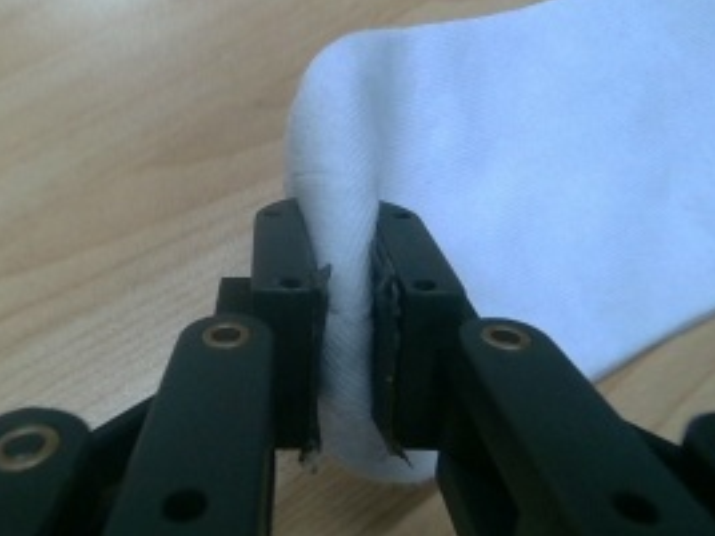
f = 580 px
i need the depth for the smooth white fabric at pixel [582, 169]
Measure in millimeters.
129 mm
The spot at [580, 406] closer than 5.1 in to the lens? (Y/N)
Y
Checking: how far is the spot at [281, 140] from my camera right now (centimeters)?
14.4 cm
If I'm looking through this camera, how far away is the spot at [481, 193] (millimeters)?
123 mm
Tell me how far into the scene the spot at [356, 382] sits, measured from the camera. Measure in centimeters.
9.4 cm
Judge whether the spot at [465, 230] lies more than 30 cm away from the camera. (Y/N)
N
